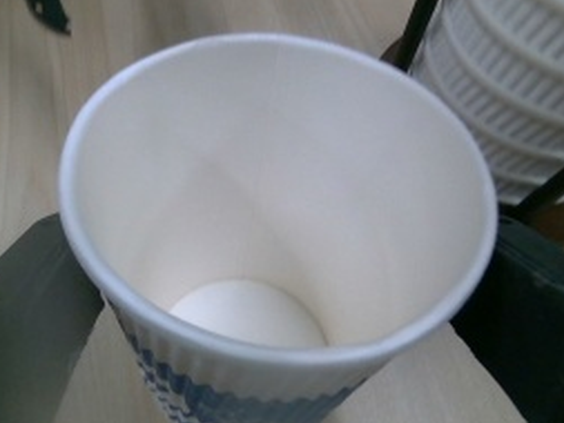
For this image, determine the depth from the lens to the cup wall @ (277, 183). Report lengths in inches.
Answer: About 4.9 in
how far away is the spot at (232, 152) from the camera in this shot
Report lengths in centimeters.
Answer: About 11.2 cm
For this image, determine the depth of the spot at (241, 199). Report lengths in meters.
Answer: About 0.129 m
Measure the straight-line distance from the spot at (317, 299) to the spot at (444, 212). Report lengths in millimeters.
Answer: About 72 mm
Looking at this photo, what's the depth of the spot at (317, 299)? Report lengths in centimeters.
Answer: About 15.2 cm
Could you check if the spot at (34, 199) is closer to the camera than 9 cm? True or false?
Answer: False
